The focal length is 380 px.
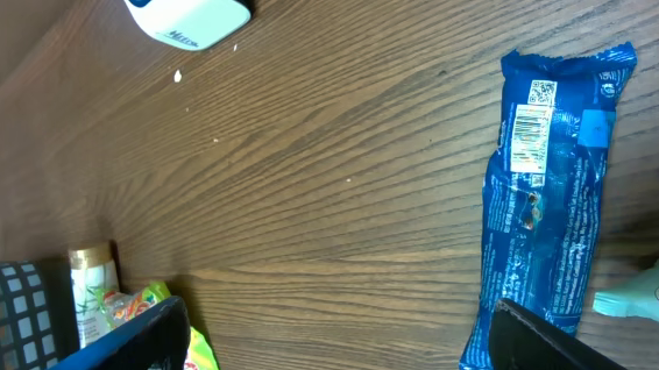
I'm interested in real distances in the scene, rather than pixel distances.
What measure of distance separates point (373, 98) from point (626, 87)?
0.478ft

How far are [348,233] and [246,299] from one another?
0.148m

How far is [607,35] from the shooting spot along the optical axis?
0.187 metres

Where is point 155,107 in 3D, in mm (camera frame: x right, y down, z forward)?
(-195, -87, 424)

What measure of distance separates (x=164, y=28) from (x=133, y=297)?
12.40 inches

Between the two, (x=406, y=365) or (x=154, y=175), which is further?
(x=154, y=175)

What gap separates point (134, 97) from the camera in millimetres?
446

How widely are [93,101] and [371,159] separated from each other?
1.396 feet

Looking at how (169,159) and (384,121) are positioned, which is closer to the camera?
(384,121)

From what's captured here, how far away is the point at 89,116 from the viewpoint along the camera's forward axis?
1.697 feet

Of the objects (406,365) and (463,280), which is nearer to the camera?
(463,280)

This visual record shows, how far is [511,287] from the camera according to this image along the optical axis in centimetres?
19.8

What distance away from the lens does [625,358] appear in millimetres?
201

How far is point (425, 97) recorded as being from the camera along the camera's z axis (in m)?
0.246

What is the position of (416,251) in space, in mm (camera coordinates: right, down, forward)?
(61, 47, 265)

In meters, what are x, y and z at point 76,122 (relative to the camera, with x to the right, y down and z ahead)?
(-0.362, -0.089, 0.542)

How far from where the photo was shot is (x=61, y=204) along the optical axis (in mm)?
607

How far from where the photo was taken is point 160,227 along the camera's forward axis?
450mm

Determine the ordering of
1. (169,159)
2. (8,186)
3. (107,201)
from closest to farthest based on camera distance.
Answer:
(169,159), (107,201), (8,186)

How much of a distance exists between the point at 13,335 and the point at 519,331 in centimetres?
68.2

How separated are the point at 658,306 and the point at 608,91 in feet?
0.320

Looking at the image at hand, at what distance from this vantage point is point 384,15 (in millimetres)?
255

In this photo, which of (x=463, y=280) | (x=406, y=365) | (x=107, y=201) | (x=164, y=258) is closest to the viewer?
(x=463, y=280)
